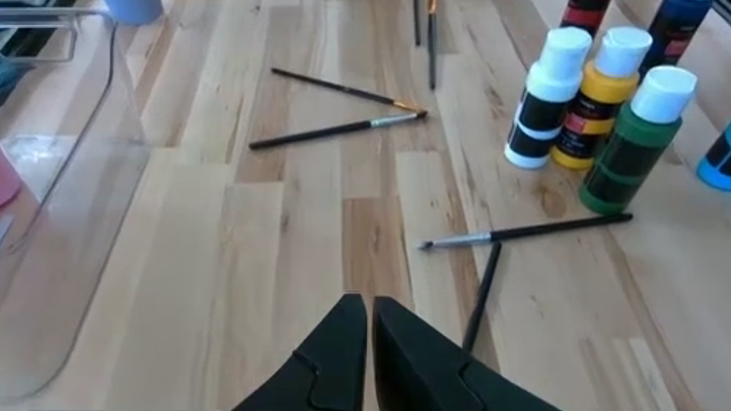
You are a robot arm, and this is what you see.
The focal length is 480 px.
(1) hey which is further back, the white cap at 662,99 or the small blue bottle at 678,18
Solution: small blue bottle
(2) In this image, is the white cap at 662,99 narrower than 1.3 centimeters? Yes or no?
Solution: No.
